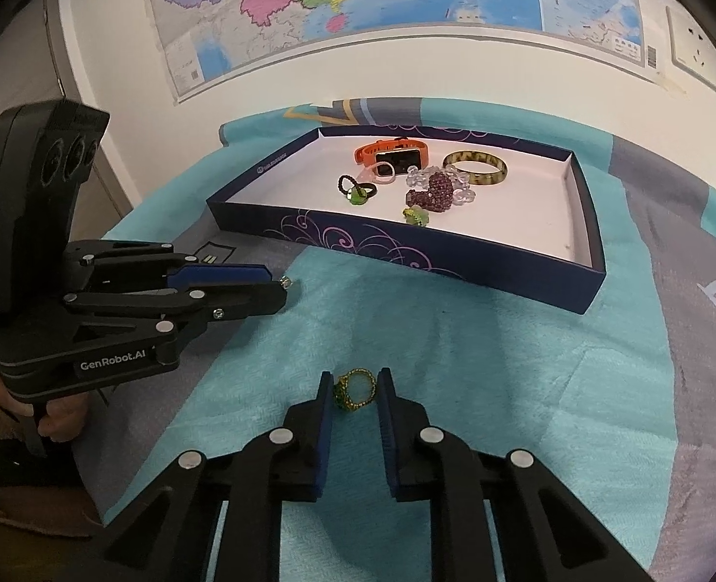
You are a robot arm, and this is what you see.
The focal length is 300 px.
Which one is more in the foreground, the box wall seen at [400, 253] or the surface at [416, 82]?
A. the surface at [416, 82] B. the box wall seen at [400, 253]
B. the box wall seen at [400, 253]
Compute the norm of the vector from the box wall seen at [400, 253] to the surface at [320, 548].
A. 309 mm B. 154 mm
B. 154 mm
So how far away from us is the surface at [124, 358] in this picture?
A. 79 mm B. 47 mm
A. 79 mm
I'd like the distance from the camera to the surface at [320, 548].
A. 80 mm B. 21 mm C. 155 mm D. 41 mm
A. 80 mm
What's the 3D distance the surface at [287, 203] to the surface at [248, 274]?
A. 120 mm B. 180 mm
A. 120 mm
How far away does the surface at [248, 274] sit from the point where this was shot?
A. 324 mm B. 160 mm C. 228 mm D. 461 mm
B. 160 mm
